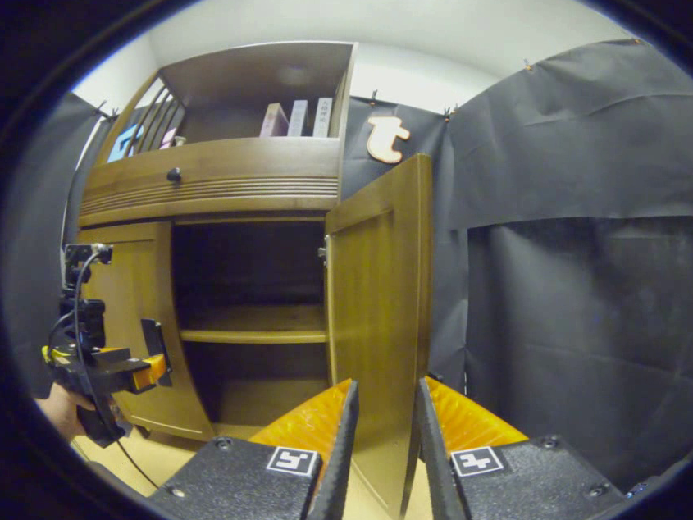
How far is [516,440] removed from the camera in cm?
5.9

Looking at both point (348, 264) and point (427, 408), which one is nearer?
point (427, 408)

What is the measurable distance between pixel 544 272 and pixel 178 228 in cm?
98.5

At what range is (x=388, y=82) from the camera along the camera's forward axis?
4.087 ft

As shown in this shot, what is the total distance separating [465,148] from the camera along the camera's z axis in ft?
3.725

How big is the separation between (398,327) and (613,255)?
75.7 centimetres

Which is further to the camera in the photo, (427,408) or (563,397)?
(563,397)

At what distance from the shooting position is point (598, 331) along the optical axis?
1.488 ft

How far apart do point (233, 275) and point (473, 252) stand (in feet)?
3.123

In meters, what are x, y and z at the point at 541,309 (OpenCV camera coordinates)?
(0.623, 0.173, 0.662)

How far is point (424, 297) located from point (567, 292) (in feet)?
2.487

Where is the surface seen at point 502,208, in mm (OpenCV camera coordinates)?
(594, -240, 876)

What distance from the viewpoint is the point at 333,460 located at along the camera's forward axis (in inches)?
2.48

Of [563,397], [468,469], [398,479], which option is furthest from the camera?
[563,397]

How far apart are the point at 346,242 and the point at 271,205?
176mm

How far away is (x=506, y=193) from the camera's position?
2.827ft

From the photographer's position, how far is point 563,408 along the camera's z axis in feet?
1.544

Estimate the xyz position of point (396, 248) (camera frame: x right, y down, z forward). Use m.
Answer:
(0.034, -0.009, 0.176)

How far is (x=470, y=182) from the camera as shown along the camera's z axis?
1.077 meters

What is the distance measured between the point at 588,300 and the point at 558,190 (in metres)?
0.426

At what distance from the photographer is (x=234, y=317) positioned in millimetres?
545

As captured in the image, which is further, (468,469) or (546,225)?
(546,225)

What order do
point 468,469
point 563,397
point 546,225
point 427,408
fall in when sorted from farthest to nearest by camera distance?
point 546,225
point 563,397
point 427,408
point 468,469
